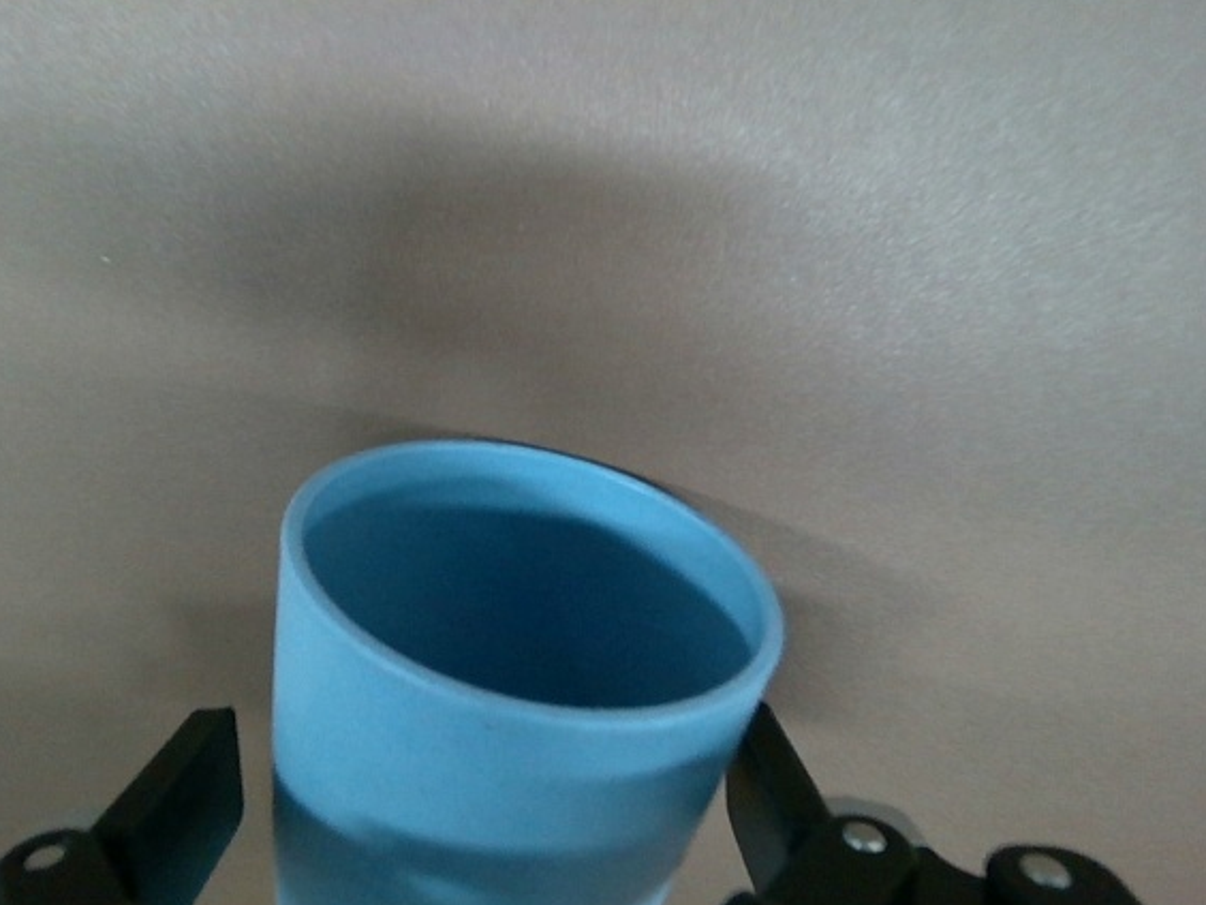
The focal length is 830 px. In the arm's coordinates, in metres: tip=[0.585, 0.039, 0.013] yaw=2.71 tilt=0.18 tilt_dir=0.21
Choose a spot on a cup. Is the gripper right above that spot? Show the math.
Cup: pixel (527, 651)
Spot straight below the gripper: (485, 719)
Gap right in the image ≈ 0.008 m
Gap up in the image ≈ 0.011 m
Image right, in the arm's axes = (cos(yaw), sin(yaw)) = (cos(2.71), sin(2.71)) = (-0.908, 0.418)
Image up, in the arm's axes = (-sin(yaw), cos(yaw)) = (-0.418, -0.908)
Move = gap right * image right + gap up * image up = 0.008 * (-0.908, 0.418) + 0.011 * (-0.418, -0.908) = (-0.012, -0.007) m
Target = tip + move = (0.585, 0.039) + (-0.012, -0.007) = (0.573, 0.032) m
Distance to move = sqrt((-0.012)^2 + (-0.007)^2) = 0.014 m
Lined up (within 0.02 m)? 0.014 < 0.02, so yes
